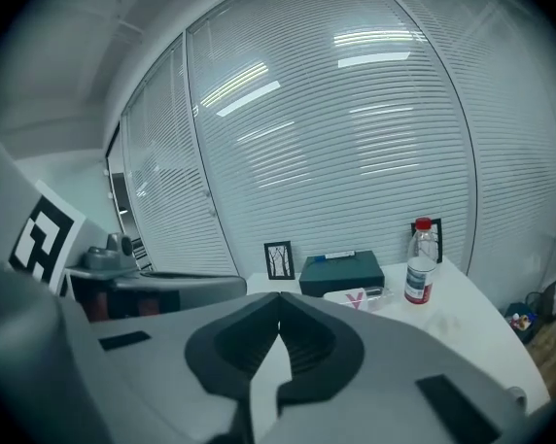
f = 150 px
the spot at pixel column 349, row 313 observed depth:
3 in.
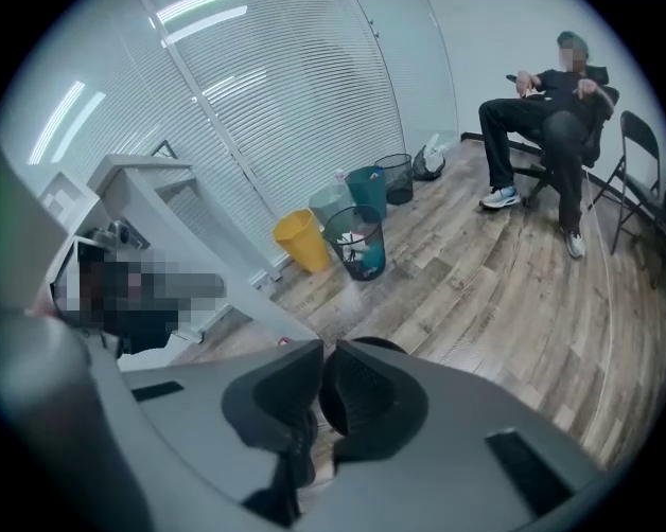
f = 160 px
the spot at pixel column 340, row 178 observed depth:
29 in.
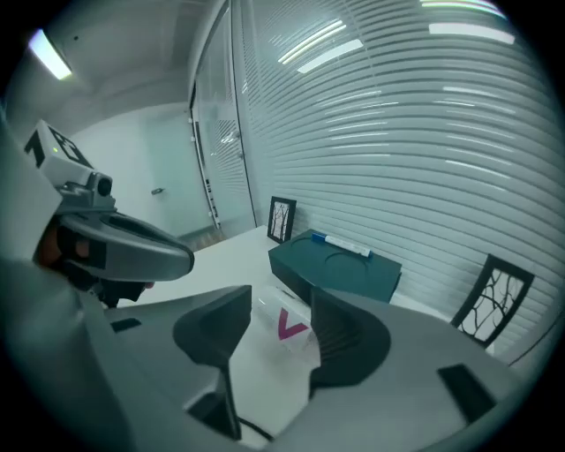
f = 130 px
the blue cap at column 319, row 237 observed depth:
12 in.
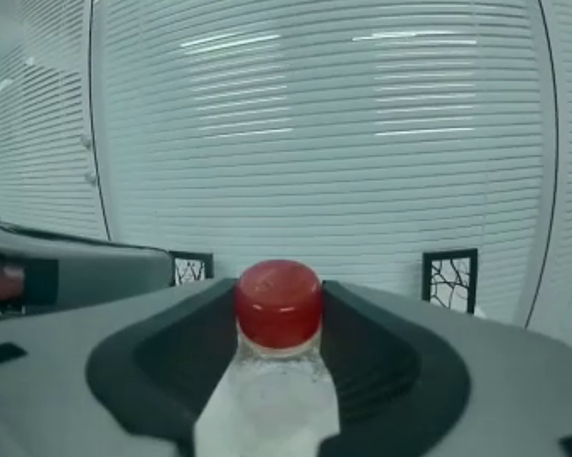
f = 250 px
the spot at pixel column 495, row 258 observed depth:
19 in.
